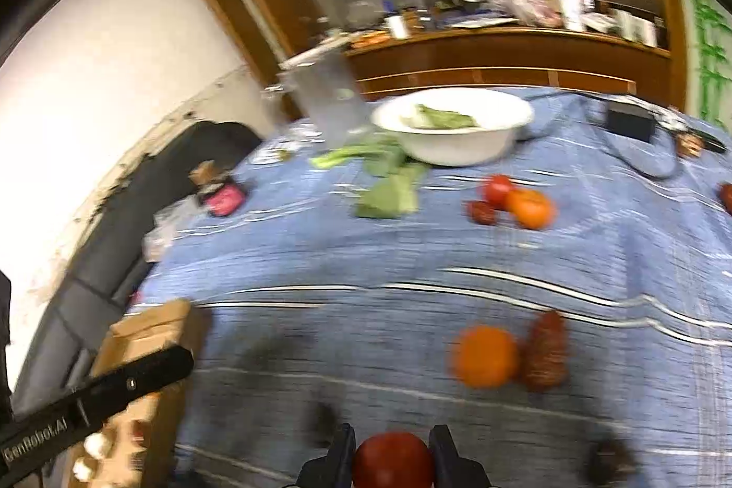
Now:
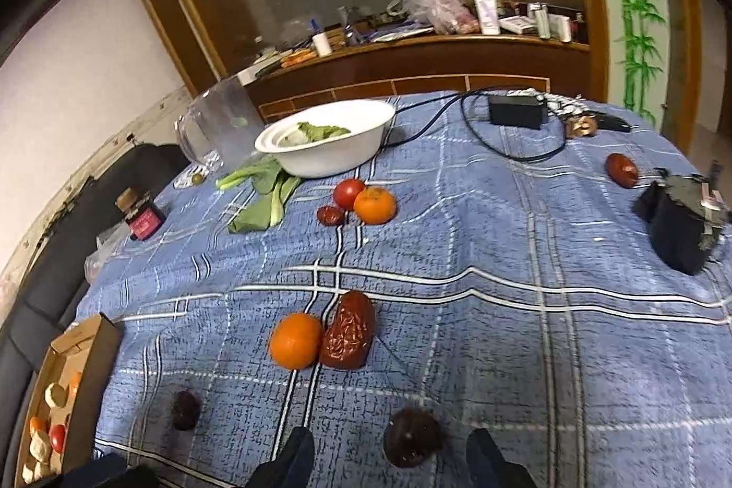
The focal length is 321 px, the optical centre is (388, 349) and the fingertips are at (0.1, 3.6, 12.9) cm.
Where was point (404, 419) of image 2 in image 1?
[616, 450]
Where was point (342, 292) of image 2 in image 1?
[518, 303]
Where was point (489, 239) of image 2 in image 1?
[653, 266]
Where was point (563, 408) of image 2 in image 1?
[708, 435]
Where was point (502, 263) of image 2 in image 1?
[664, 292]
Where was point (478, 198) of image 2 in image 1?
[640, 221]
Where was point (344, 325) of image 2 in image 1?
[547, 345]
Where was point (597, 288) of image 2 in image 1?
[730, 324]
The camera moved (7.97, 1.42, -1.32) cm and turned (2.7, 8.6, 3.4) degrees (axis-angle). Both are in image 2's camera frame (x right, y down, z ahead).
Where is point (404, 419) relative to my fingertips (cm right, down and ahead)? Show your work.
Match in image 1: (616, 450)
Lens distortion: too large to triangulate
Depth by eye: about 13.8 cm
Right of the camera = (x - centre x) * depth / focal length = (404 - 388) * 13.8 / 321 = 0.7 cm
Down from the camera = (y - centre y) * depth / focal length = (419 - 349) * 13.8 / 321 = 3.0 cm
Offset = (right, down, depth) - fingertips = (0.7, 3.0, 13.8) - (0.1, 3.6, 12.9) = (0.6, -0.6, 0.9) cm
Between the fingers? maybe
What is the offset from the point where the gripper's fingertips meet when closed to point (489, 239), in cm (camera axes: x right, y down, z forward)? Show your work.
Match in image 1: (653, 266)
Lens distortion: too large to triangulate
Depth by eye: about 18.6 cm
Right of the camera: about 6.3 cm
Down from the camera: about -6.9 cm
Offset = (right, down, depth) - fingertips = (6.3, -6.9, 18.6) - (0.1, 3.6, 12.9) = (6.2, -10.5, 5.7) cm
Between the fingers? no
